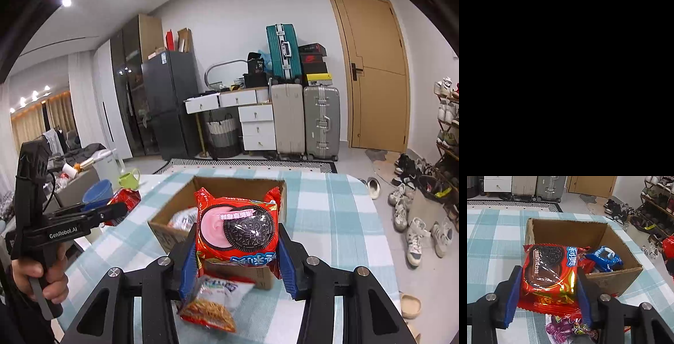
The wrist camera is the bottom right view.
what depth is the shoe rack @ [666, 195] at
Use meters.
About 1.640 m
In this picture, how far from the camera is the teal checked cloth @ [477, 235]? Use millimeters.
About 422 mm
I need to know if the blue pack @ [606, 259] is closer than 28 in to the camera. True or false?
True
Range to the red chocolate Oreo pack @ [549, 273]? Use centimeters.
About 11.4 cm
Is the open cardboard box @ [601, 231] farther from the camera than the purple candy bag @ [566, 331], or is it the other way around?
The open cardboard box
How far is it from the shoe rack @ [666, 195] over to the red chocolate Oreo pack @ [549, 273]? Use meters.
About 2.311 m
